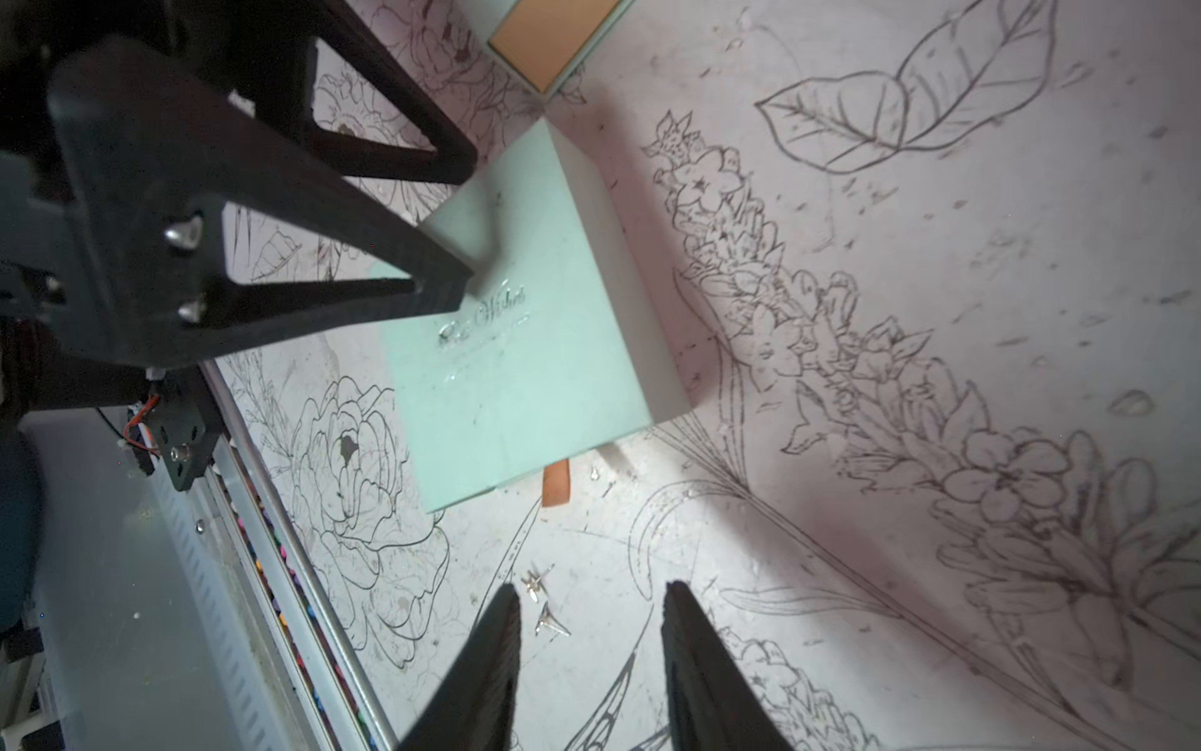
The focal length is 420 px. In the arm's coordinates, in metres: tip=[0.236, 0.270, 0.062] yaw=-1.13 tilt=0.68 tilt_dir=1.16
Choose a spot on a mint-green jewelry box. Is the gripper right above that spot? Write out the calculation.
Mint-green jewelry box: at (520, 363)
Spot straight below the gripper: (667, 533)
Error right in the image ≈ -0.035 m
Error up in the image ≈ 0.052 m
Image right, in the arm's axes = (cos(yaw), sin(yaw)) = (cos(-1.13), sin(-1.13)) = (0.427, -0.904)
Image up, in the arm's axes = (-sin(yaw), cos(yaw)) = (0.904, 0.427)
Move = error right × image right + error up × image up = -0.035 × (0.427, -0.904) + 0.052 × (0.904, 0.427) = (0.032, 0.054) m
New position = tip + move = (0.236, 0.270) + (0.032, 0.054) = (0.268, 0.324) m
Distance to move = √(0.032² + 0.054²) = 0.063 m
Lined up (within 0.02 m)? 0.063 ≥ 0.02, so no
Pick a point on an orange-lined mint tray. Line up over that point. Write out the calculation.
Orange-lined mint tray: at (552, 39)
Spot straight below the gripper: (667, 533)
Error right in the image ≈ -0.035 m
Error up in the image ≈ 0.157 m
Image right, in the arm's axes = (cos(yaw), sin(yaw)) = (cos(-1.13), sin(-1.13)) = (0.427, -0.904)
Image up, in the arm's axes = (-sin(yaw), cos(yaw)) = (0.904, 0.427)
Move = error right × image right + error up × image up = -0.035 × (0.427, -0.904) + 0.157 × (0.904, 0.427) = (0.127, 0.099) m
New position = tip + move = (0.236, 0.270) + (0.127, 0.099) = (0.363, 0.369) m
Distance to move = √(0.127² + 0.099²) = 0.161 m
Already lined up (within 0.02 m)? 0.161 ≥ 0.02, so no
